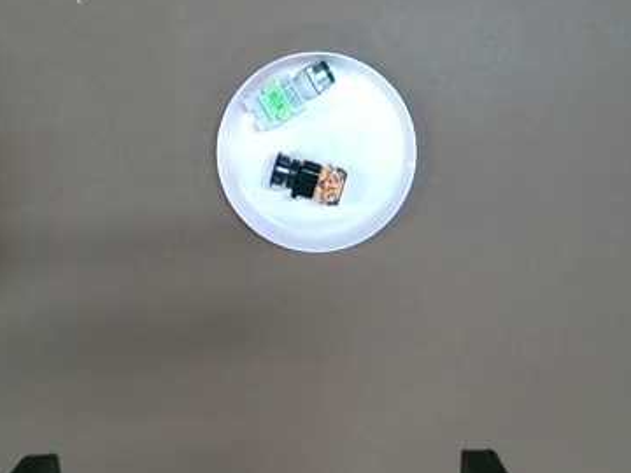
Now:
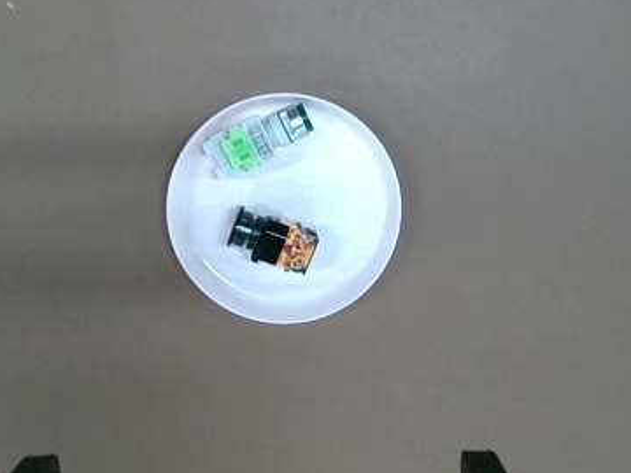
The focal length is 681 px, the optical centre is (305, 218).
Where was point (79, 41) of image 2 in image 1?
[137, 25]
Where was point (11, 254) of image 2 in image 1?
[89, 210]
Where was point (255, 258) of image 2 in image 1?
[293, 194]
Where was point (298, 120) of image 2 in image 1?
[322, 73]
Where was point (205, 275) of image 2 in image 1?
[252, 213]
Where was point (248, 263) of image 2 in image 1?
[288, 202]
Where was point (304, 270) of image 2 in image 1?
[336, 203]
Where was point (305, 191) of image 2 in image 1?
[333, 137]
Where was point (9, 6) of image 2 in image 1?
[78, 1]
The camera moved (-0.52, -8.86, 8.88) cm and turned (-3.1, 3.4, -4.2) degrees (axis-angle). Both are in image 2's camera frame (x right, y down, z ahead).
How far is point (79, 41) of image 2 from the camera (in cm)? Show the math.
In image 1: (137, 25)
Lens distortion: small
Corrected for the turn = (137, 25) rotated by (3.1, -3.4, 4.2) degrees = (107, -33)
Parallax in y = -33 − 41 = -74 px
Pixels from centre = -33 − 218 = -251 px
Depth = (focal length × move down − pixels from centre × move ahead) / parallax = (681 × (-8.86) − (-251) × 8.88) / (-74) = (-6033.66 − (-2228.88)) / (-74) = -3804.78 / (-74) = 51.4 cm
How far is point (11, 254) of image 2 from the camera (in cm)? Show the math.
In image 1: (89, 210)
Lens distortion: small
Corrected for the turn = (89, 210) rotated by (3.1, -3.4, 4.2) degrees = (46, 155)
Parallax in y = 155 − 254 = -99 px
Pixels from centre = 155 − 218 = -63 px
Depth = (focal length × move down − pixels from centre × move ahead) / parallax = (681 × (-8.86) − (-63) × 8.88) / (-99) = (-6033.66 − (-559.44)) / (-99) = -5474.22 / (-99) = 55.3 cm
